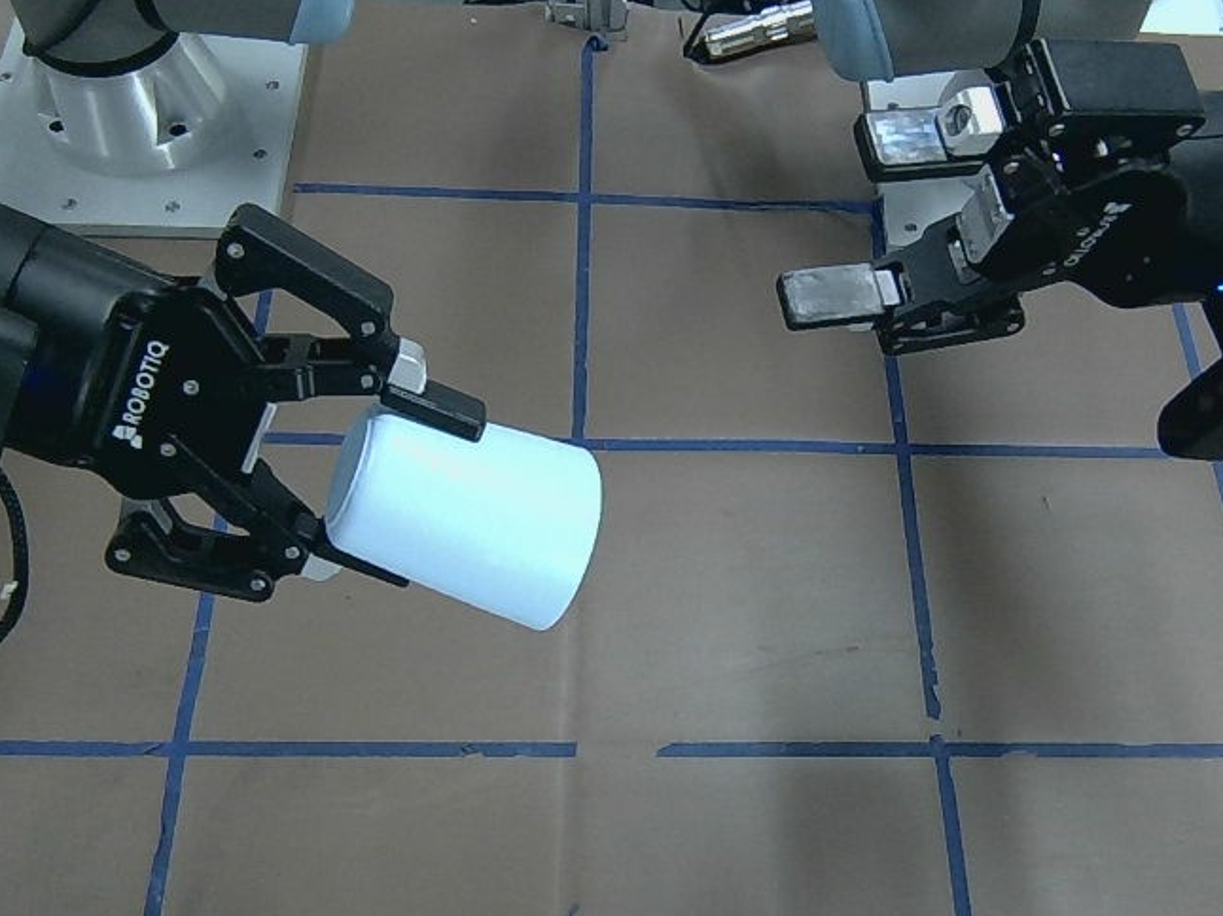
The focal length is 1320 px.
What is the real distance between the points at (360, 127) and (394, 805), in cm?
59.9
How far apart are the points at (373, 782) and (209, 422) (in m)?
0.422
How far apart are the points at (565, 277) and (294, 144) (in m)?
0.269
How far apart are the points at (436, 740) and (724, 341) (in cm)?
38.6
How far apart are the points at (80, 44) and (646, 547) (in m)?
0.562
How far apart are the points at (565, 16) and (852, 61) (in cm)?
34.7
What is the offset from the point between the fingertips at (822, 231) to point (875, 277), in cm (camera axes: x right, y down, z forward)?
2.6, 0.4, 5.2
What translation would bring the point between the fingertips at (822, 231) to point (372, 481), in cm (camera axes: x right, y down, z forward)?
-15.6, 8.3, 1.8
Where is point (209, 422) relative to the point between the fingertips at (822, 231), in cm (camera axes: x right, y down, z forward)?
-21.2, 6.3, 1.3
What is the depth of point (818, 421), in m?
0.988
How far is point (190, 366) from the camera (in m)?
0.438
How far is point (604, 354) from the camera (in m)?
1.008
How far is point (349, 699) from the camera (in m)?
0.863
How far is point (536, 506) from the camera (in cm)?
48.1
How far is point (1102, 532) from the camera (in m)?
0.951
